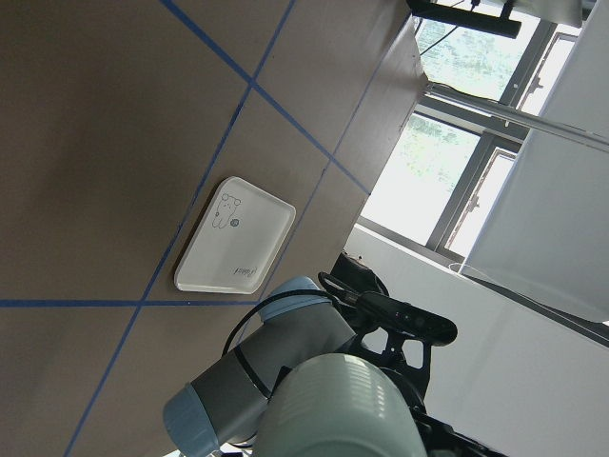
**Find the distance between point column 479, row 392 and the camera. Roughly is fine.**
2.23 m

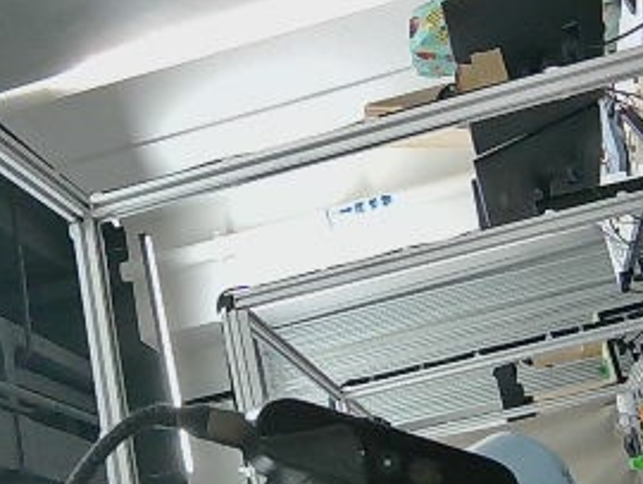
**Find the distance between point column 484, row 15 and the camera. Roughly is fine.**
2.24 m

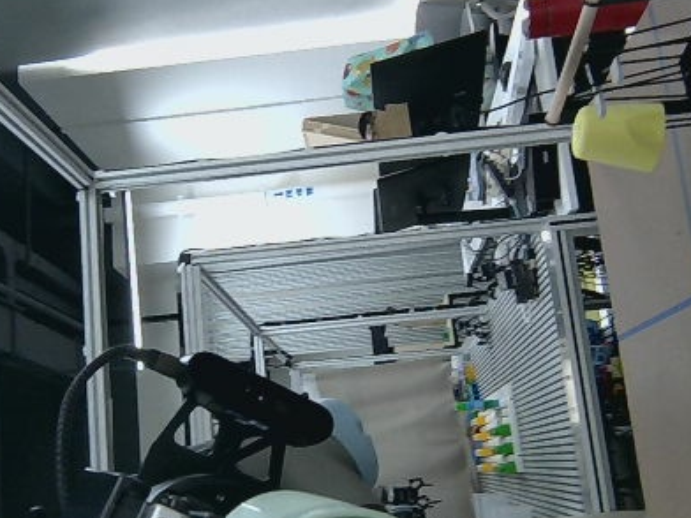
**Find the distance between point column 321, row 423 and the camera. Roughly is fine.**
0.44 m

